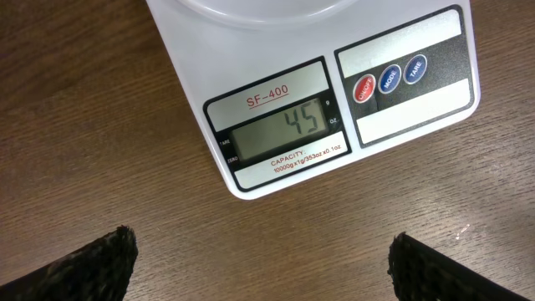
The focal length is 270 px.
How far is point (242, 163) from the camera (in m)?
0.154
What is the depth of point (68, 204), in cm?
17.4
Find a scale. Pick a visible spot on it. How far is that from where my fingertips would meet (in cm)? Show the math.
Where the fingertips would meet: pixel (265, 247), depth ≈ 9.5 cm
Scale: pixel (322, 79), depth ≈ 14.5 cm
Forward = object depth - fingertip depth = 14.5 - 9.5 = 5.0 cm
Right of the fingertips ≈ 3.0 cm
Down from the fingertips ≈ -7.2 cm
Total distance = √(forward² + right² + down²) = √(5.0² + 3.0² + (-7.2)²) = 9.3 cm
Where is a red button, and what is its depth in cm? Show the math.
Pixel: (364, 86)
Edge pixels: (357, 102), (371, 74)
Size in the image = √((371 - 357)² + (102 - 74)²) = 31 px
Physical size ≈ 1.6 cm
Distance = focal length · physical size / size in the image = 270 · 1.6 / 31 = 13.9 cm
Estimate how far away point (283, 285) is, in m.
0.186
